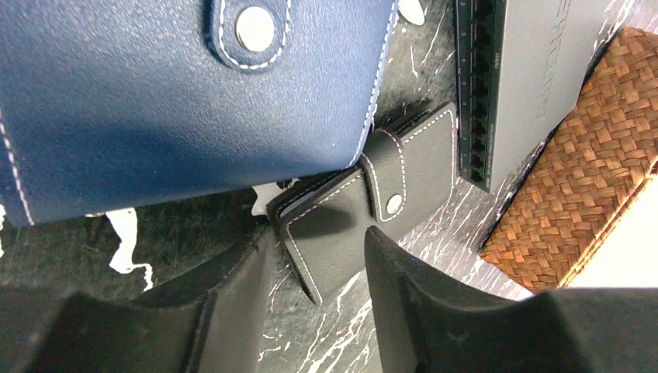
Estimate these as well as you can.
Prompt: What depth does the camera see the spot at pixel column 399, row 179 at? Round it.
Response: Looks like 6 inches.

Prompt: What depth does the camera see the spot at pixel column 97, row 234 at? Round it.
Response: Looks like 4 inches.

Prompt: What depth does the camera see the spot at pixel column 396, row 270 at? Round it.
Response: Looks like 4 inches.

Prompt: What depth does the camera see the spot at pixel column 189, row 142 at? Round it.
Response: Looks like 3 inches.

Prompt: What depth does the camera see the spot at pixel column 310, row 279 at? Round it.
Response: Looks like 6 inches.

Prompt: What depth does the camera see the spot at pixel column 377, row 158 at? Round it.
Response: Looks like 5 inches.

